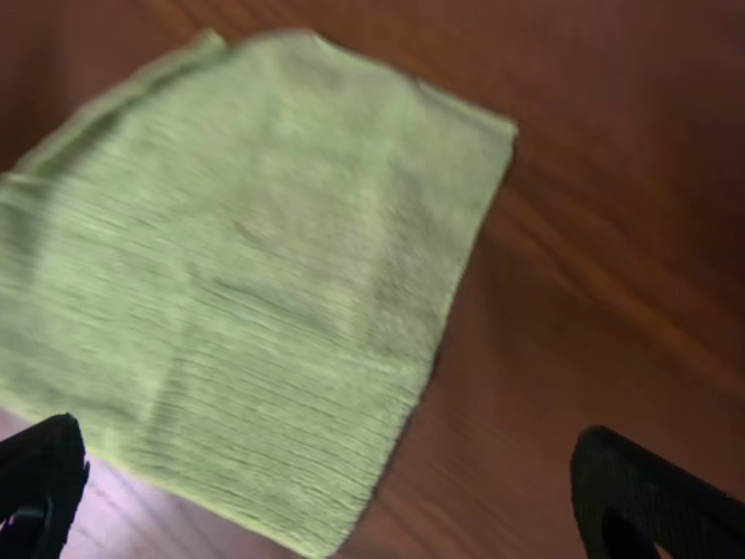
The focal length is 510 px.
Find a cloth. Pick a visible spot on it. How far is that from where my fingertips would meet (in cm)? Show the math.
Where the fingertips would meet: at (323, 462), depth ≈ 9.5 cm
Cloth: at (193, 292), depth ≈ 31.7 cm
Ahead = object depth − fingertip depth = 31.7 − 9.5 = 22.2 cm
Right of the fingertips ≈ -8.2 cm
Down from the fingertips ≈ -2.5 cm
Total distance = √(ahead² + right² + down²) = √(22.2² + (-8.2)² + (-2.5)²) = 23.8 cm
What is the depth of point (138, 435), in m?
0.31
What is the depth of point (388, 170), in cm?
31.8
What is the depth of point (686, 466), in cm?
29.4
